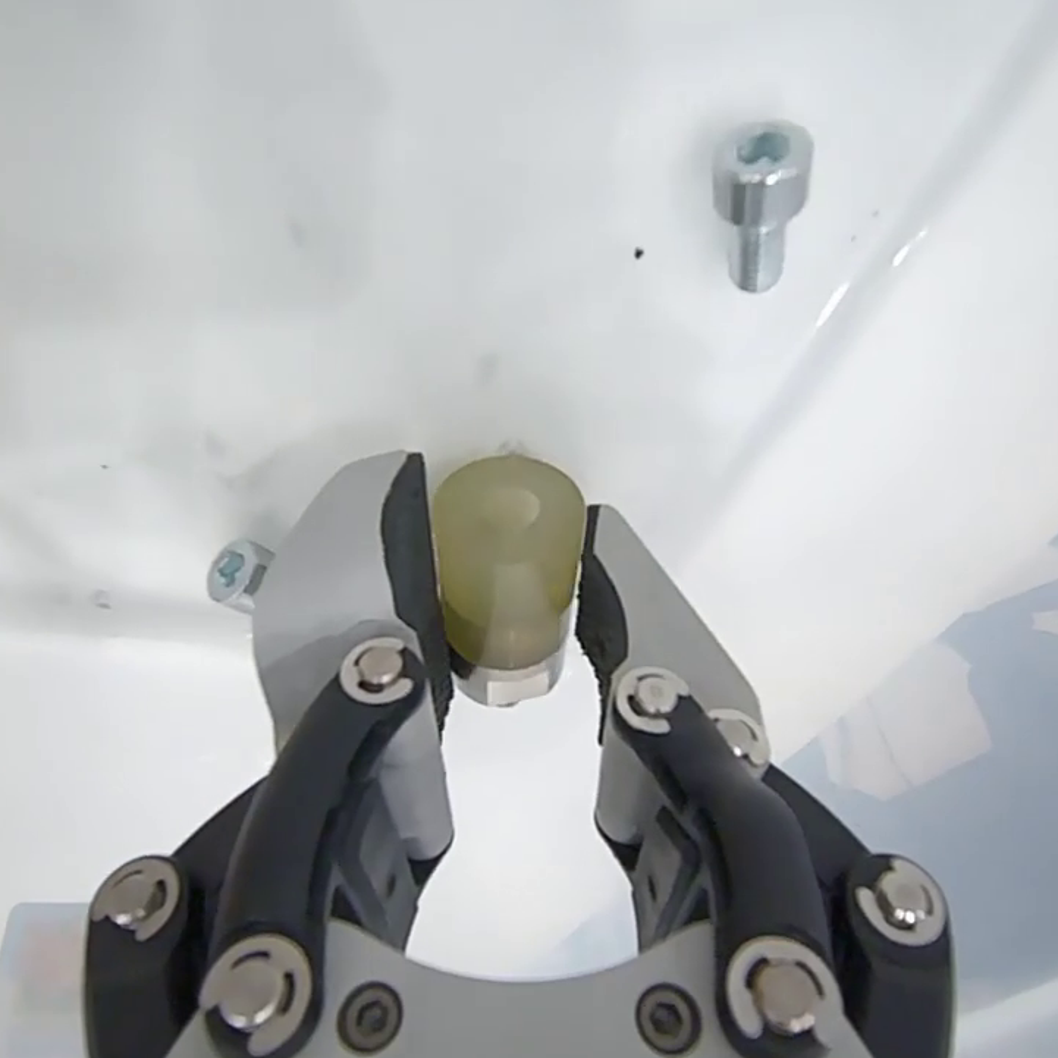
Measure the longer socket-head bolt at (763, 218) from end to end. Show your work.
Actual size ~ 2.4 cm
Opposite edges: (763, 122), (763, 291)
Size in the image = 291 - 122 = 169 px
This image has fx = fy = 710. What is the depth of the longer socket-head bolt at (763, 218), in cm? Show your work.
Depth = focal length * actual size / size in the image = 710 * 2.4 / 169 = 10.1 cm
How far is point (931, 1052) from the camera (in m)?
0.062
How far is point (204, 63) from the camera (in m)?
0.078
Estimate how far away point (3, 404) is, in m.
0.102
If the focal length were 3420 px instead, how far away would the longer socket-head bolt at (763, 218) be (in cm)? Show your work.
Depth = focal length * actual size / size in the image = 3420 * 2.4 / 169 = 48.6 cm
